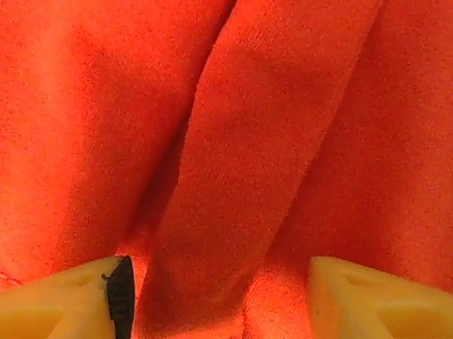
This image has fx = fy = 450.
Measured along the approach axis, the fingertips are short of the orange cloth located at (228, 60) by 0.009 m.
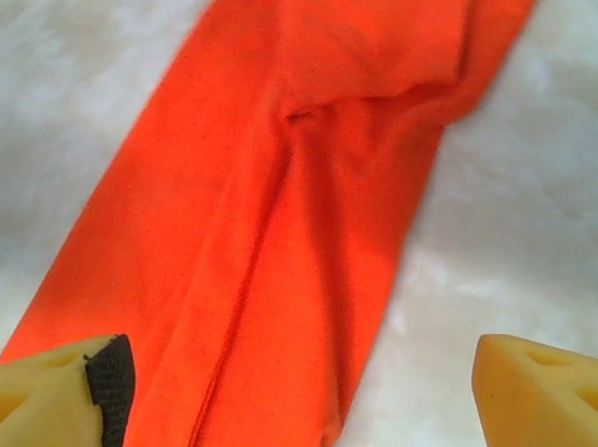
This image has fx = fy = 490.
Measured along the approach axis, the fingertips are short of the orange cloth located at (238, 237) by 0.120 m.
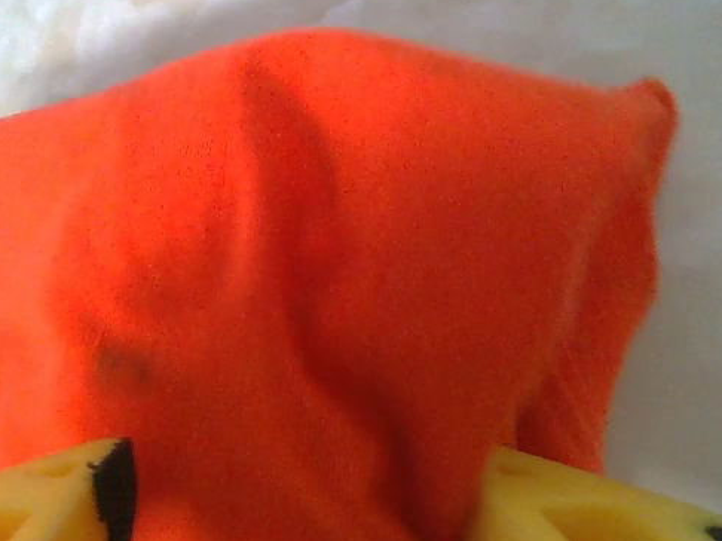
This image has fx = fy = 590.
Measured along the approach axis, the fingertips are short of the orange cloth located at (323, 263) by 0.024 m.
